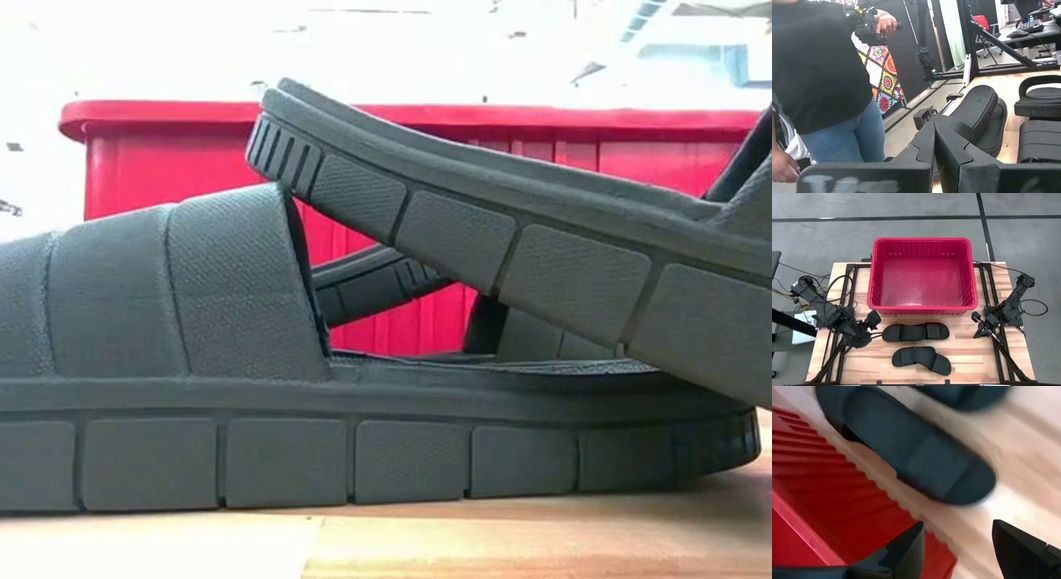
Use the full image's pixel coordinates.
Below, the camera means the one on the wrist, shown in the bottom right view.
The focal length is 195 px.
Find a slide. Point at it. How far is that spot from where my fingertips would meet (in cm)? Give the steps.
Where the fingertips would meet: at (960, 529), depth ≈ 11.0 cm
Slide: at (911, 446), depth ≈ 27.8 cm
Ahead = object depth - fingertip depth = 27.8 - 11.0 = 16.8 cm
Right of the fingertips ≈ -5.4 cm
Down from the fingertips ≈ -9.0 cm
Total distance = √(ahead² + right² + down²) = √(16.8² + (-5.4)² + (-9.0)²) = 19.8 cm
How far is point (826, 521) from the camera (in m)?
0.226
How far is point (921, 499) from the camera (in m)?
0.371
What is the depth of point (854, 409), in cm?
28.3
